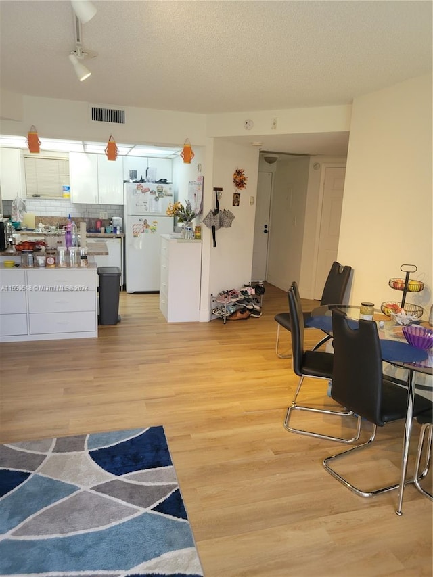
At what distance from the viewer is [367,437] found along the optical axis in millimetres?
2727

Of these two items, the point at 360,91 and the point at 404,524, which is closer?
the point at 404,524

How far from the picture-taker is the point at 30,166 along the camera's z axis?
6379 millimetres

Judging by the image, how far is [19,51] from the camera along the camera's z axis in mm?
2889

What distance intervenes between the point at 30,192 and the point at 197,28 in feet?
16.5

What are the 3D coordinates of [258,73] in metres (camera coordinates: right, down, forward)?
(0.32, -1.67, 3.10)

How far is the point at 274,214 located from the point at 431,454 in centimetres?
558

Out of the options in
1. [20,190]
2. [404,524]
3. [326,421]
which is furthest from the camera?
[20,190]

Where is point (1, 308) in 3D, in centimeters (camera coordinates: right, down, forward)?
(-219, 21, 405)

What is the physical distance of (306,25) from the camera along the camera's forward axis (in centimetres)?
226

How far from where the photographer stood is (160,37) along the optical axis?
8.21 feet

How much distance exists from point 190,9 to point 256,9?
355 mm

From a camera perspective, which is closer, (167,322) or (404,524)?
(404,524)

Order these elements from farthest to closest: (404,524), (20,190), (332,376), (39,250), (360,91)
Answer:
(20,190) > (39,250) > (360,91) > (332,376) > (404,524)

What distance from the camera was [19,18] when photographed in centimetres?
234

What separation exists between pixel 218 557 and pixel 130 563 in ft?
1.23

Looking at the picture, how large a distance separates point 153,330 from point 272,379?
68.2 inches

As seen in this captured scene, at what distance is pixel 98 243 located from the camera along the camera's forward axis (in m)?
5.15

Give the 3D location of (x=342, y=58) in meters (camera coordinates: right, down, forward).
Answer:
(0.86, -1.57, 2.72)

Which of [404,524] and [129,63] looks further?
[129,63]

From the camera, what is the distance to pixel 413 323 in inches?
104

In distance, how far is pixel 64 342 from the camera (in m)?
4.21

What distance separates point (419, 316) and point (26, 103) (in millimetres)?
4290
